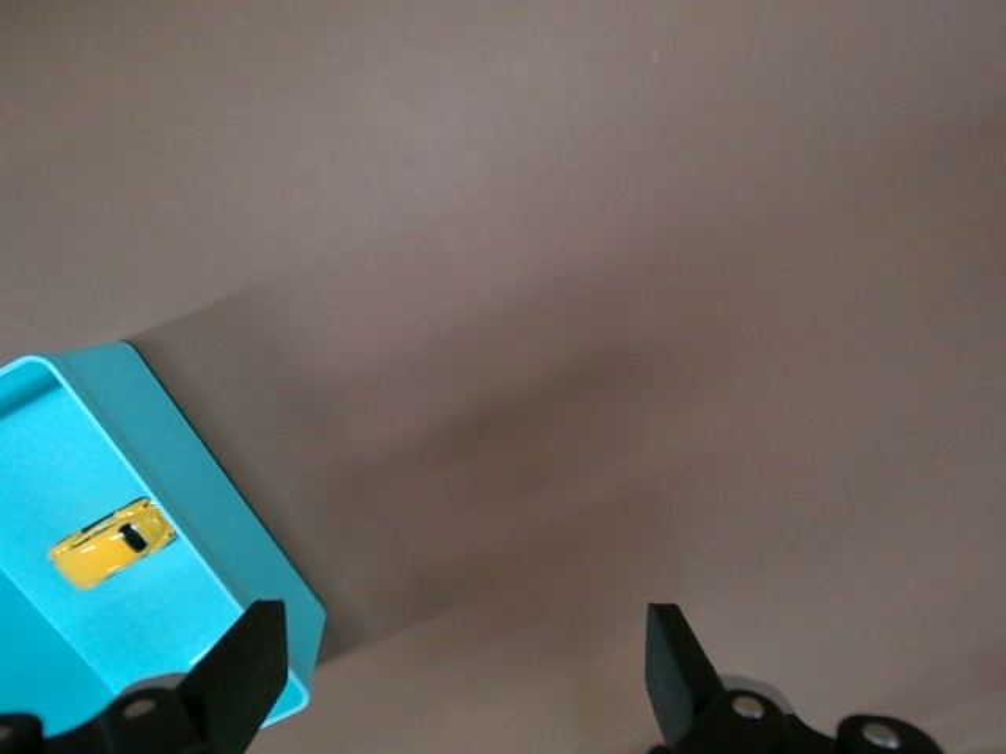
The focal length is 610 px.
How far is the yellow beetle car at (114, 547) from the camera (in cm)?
50.2
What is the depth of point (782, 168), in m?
0.471
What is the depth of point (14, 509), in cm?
52.0
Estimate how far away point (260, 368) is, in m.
0.495
